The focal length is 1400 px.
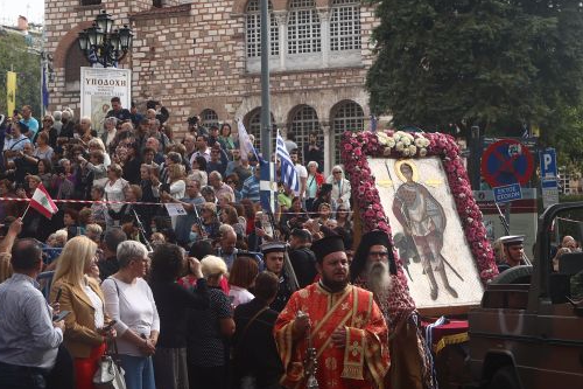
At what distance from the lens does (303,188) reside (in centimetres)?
2753

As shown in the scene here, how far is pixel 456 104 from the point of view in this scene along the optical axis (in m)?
37.4

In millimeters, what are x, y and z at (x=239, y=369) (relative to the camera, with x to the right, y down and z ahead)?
(-405, 1371, 11142)

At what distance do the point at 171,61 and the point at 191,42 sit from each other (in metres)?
1.29

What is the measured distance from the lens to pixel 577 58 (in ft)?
126

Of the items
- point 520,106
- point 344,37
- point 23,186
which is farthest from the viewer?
point 344,37

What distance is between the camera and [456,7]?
37.8 meters

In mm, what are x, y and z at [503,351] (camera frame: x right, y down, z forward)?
(1665, 1228, 11058)

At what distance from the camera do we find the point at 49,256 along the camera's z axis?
13.3 metres

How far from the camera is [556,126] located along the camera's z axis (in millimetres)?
38935

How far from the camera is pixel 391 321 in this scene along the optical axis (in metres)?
12.3

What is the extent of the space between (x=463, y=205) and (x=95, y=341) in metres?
6.47

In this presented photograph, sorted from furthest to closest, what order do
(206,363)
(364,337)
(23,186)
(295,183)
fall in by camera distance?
(295,183)
(23,186)
(206,363)
(364,337)

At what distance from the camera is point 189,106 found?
58.6 meters

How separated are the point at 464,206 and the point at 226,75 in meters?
43.5

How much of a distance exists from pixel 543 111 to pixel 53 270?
27890 millimetres

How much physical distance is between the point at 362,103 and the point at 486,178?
125 feet

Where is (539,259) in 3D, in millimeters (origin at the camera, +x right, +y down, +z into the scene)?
(1871, 494, 10574)

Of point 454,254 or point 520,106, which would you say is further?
point 520,106

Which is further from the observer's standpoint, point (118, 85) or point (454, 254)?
point (118, 85)

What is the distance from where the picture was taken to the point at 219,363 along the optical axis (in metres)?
11.1

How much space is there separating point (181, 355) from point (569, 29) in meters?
29.5
